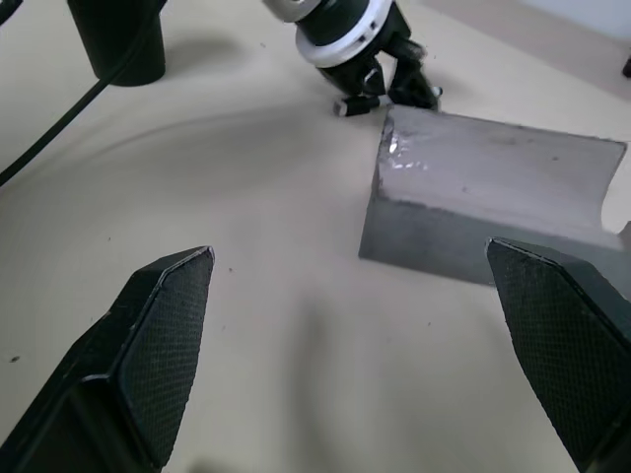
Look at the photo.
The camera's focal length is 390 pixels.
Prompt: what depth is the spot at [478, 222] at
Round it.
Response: Approx. 0.18 m.

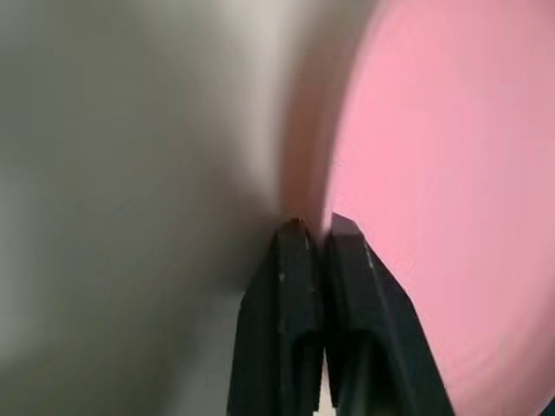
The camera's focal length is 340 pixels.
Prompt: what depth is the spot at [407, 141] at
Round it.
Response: Approx. 0.11 m.

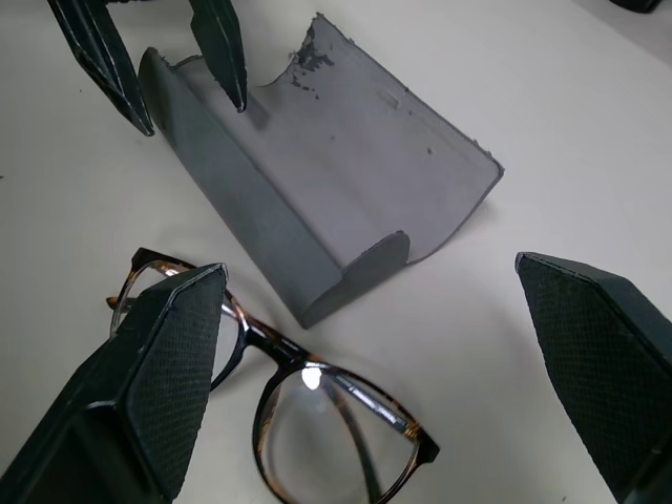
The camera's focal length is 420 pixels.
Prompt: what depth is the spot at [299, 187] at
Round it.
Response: Approx. 0.21 m.

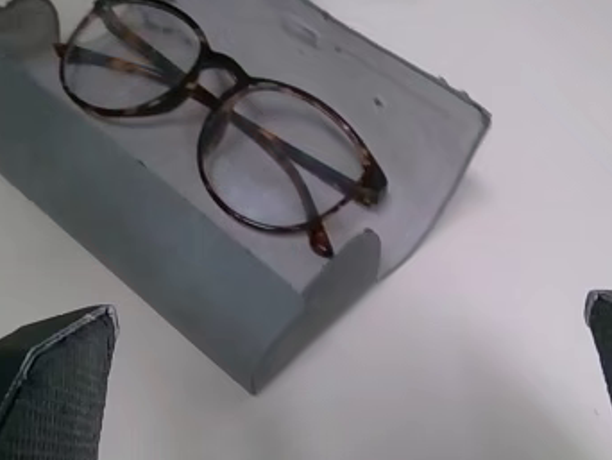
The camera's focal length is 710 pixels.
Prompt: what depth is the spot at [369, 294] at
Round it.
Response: Approx. 0.21 m.

